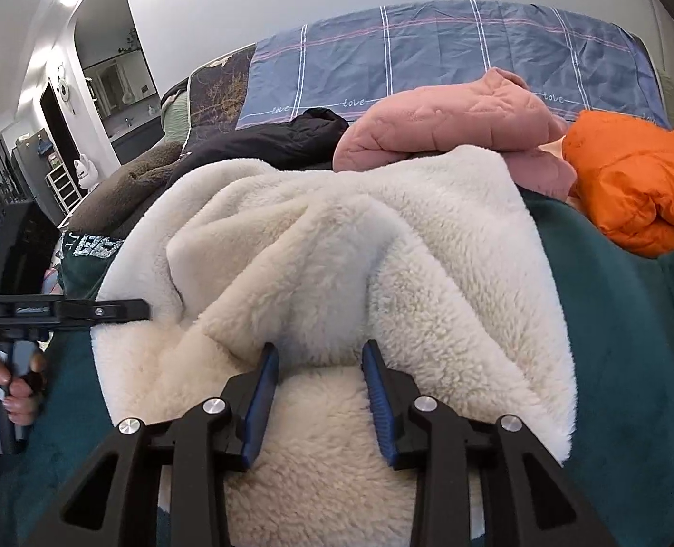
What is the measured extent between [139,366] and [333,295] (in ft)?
0.371

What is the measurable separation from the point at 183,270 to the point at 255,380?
0.320 ft

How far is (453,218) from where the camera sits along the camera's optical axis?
124 millimetres

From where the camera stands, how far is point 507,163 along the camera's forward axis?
194mm

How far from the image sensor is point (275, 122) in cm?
86.8

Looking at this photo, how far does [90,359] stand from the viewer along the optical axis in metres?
0.171

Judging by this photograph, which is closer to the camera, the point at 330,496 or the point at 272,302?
the point at 330,496

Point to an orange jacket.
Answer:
(634, 182)

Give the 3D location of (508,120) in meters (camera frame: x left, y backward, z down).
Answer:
(-0.132, -0.172, -0.116)

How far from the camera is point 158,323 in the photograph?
161mm

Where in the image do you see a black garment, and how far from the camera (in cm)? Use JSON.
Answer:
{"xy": [278, 146], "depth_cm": 28.9}

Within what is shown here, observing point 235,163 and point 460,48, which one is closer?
point 235,163

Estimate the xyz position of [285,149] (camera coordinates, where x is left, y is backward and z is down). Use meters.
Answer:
(0.053, -0.289, -0.132)

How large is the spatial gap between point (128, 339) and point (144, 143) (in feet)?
10.483

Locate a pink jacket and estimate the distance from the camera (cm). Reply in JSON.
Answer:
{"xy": [449, 120], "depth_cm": 19.2}

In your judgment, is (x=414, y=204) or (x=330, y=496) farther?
(x=414, y=204)

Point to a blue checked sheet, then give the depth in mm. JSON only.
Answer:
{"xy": [444, 58], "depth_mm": 646}

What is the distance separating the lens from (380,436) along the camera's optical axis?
7.8 centimetres

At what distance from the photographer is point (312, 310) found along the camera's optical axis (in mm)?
113

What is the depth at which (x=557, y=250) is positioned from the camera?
0.442 ft

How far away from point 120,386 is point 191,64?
67.30 inches
